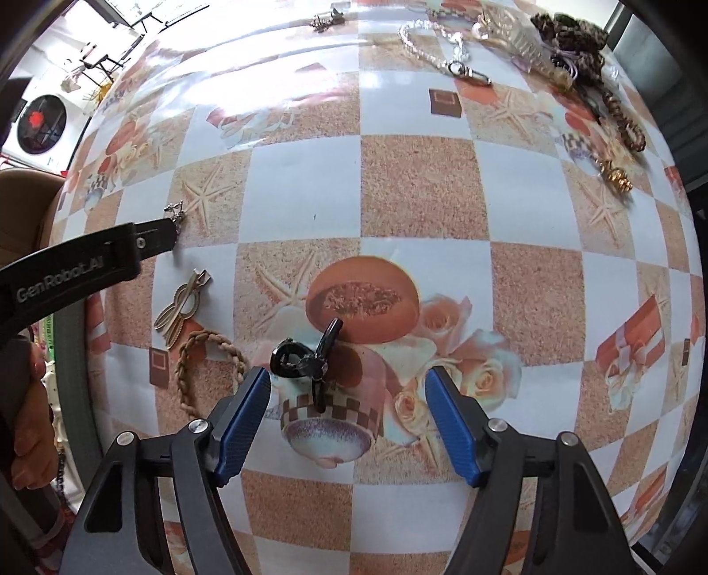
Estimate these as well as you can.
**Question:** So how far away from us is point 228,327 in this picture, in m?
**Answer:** 0.135 metres

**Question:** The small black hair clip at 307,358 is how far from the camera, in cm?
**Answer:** 11.2 centimetres

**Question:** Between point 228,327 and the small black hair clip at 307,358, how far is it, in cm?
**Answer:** 5.3 centimetres

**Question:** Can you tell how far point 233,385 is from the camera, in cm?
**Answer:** 13.3 centimetres

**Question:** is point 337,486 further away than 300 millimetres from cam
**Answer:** No

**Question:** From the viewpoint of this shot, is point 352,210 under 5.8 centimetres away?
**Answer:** No

